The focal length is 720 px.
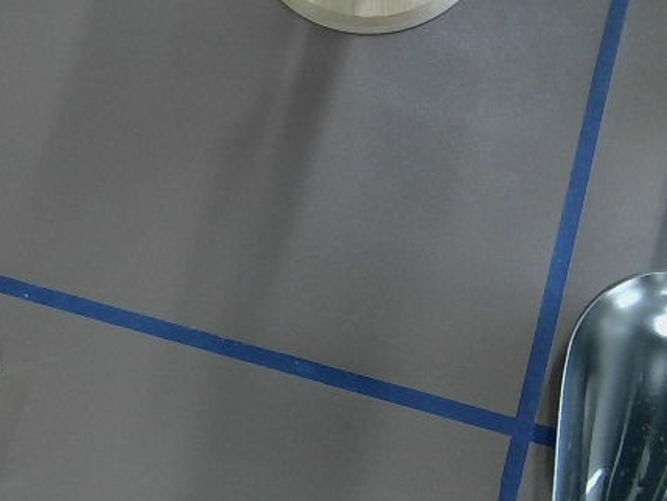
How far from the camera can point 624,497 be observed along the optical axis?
36.0 cm

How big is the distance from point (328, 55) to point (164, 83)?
0.101m

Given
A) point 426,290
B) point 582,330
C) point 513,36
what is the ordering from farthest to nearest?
point 513,36 > point 426,290 > point 582,330

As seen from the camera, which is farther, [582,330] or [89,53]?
[89,53]

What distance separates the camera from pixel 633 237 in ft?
1.327

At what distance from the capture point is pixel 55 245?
1.360 ft

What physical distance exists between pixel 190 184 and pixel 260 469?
0.546 ft

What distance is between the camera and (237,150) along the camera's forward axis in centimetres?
42.2

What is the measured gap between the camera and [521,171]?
0.414 meters

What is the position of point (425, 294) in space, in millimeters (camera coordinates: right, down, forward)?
(51, 25, 402)

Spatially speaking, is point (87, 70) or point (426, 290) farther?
point (87, 70)

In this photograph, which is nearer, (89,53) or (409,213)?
(409,213)

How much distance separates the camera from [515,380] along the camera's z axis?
0.391 metres

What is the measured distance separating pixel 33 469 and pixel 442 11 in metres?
0.352

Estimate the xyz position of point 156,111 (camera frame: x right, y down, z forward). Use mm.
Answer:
(-106, -84, 429)

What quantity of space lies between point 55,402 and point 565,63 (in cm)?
35.1

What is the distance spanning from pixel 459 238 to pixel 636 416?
0.128 m

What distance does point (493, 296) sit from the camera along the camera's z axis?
40.0cm

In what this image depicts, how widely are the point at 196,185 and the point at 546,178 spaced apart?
201mm

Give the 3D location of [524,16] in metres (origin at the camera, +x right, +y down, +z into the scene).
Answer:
(0.113, -0.139, 0.432)

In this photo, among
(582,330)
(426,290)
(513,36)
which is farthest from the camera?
(513,36)

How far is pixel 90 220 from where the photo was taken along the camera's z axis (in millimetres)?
417

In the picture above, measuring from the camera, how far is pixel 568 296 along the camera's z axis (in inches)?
15.73
